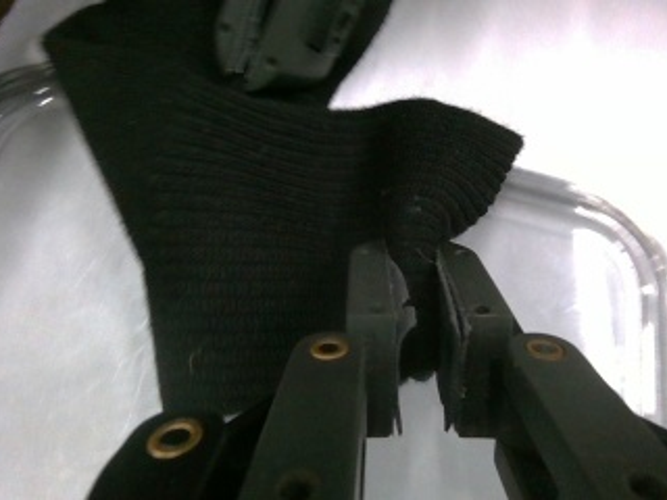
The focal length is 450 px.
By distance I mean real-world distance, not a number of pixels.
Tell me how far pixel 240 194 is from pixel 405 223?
0.034m

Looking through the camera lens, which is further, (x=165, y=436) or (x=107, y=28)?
(x=107, y=28)

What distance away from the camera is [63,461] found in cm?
10.3

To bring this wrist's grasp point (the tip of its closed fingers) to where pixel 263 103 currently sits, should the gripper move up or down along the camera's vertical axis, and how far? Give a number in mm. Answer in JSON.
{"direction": "up", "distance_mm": 40}

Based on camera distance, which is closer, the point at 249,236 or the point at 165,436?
the point at 165,436

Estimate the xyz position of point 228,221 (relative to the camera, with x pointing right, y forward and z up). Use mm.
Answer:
(-20, 90, 6)

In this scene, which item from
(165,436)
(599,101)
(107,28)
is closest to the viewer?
(165,436)

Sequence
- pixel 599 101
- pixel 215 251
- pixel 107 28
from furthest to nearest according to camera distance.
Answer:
pixel 599 101 > pixel 107 28 > pixel 215 251

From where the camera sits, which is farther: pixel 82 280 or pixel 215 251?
pixel 82 280

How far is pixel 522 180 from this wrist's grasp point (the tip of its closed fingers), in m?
0.049

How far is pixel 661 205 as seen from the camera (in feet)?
0.428

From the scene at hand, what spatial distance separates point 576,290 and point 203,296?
0.097 meters

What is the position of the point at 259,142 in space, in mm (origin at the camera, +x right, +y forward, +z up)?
(-16, 98, 23)

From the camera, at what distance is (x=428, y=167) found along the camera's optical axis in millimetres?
95

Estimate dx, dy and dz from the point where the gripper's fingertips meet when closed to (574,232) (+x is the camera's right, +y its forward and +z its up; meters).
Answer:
(0.051, 0.012, 0.013)

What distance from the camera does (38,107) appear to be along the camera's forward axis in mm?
130

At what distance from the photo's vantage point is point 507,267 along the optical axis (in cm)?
12.1

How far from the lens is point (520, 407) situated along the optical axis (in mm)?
59

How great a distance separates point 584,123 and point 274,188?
0.106 meters

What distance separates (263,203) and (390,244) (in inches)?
1.08

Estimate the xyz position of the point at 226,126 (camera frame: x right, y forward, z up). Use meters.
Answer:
(-0.022, 0.096, 0.026)

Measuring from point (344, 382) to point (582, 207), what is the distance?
0.101 metres

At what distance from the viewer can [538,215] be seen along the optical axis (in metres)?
0.126

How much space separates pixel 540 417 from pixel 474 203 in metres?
0.055

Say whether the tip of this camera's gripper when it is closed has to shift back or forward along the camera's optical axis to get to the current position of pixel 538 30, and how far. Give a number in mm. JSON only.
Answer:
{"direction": "forward", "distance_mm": 38}

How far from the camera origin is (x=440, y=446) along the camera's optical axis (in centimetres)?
10.6

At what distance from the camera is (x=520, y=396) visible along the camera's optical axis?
0.059 meters
